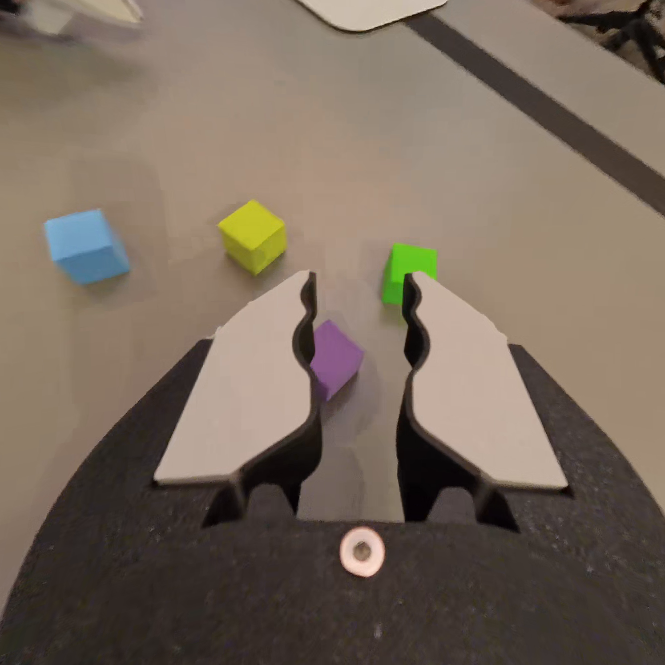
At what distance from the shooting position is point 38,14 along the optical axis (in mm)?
242

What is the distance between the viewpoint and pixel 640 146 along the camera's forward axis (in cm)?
29.0

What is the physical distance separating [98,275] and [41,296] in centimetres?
2.9

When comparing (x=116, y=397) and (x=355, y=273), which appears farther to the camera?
(x=355, y=273)

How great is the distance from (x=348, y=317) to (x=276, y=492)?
0.15 metres

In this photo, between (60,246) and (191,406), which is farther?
(60,246)

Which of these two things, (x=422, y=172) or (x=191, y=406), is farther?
(x=422, y=172)

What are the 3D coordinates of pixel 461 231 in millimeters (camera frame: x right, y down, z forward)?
(91, -71, 236)

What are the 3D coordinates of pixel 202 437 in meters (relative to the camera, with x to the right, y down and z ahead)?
(-0.024, 0.019, 0.072)

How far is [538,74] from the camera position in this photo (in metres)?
0.32

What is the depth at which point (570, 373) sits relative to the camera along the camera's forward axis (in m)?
0.20

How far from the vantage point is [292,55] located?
297mm

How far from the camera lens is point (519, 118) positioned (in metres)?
0.29

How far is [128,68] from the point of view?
0.27m

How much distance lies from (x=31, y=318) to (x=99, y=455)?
0.17 m

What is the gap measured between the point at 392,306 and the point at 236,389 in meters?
0.14

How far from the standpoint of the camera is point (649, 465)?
0.601ft

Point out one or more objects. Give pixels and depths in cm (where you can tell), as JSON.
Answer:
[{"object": "yellow cube", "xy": [252, 236], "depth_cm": 19.1}, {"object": "blue cube", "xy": [85, 245], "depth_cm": 18.0}, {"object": "purple cube", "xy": [335, 356], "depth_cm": 16.7}, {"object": "green cube", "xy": [406, 267]}, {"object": "grey table", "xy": [256, 118], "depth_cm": 26.3}]
